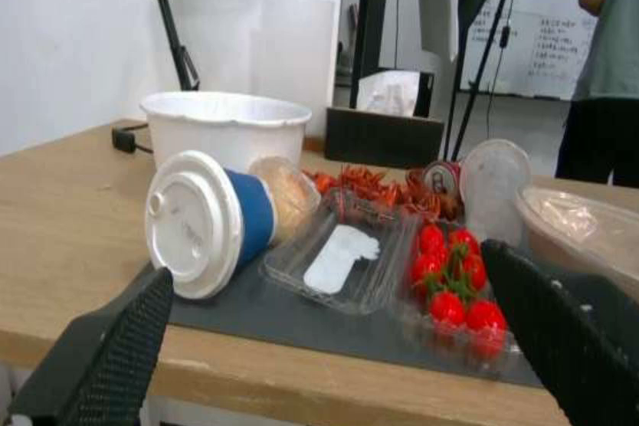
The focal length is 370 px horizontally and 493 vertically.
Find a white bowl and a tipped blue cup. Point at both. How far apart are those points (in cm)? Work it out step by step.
White bowl: pixel (224, 127), depth ≈ 39.8 cm
Tipped blue cup: pixel (213, 218), depth ≈ 27.0 cm
Difference across the image ≈ 8.0 cm
Depth difference = 39.8 − 27.0 = 12.8 cm
Total distance = √(difference across the image² + depth difference²) = √(8.0² + 12.8²) = 15.1 cm
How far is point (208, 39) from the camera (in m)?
0.80
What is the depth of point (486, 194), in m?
0.42
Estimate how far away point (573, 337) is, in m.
0.08
